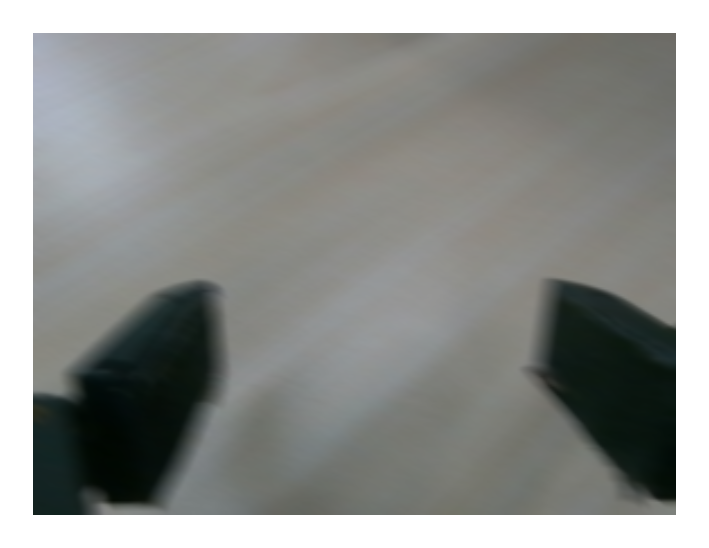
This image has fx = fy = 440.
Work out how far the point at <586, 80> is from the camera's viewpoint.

around 203 millimetres

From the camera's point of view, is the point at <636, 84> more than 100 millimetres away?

yep

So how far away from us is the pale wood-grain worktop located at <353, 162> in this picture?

around 171 millimetres

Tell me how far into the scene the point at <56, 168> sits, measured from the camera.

around 165 millimetres

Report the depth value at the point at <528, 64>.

around 208 millimetres

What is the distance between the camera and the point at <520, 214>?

around 159 millimetres

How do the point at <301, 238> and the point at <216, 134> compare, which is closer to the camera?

the point at <301, 238>

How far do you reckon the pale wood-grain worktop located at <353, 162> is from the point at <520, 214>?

around 66 millimetres

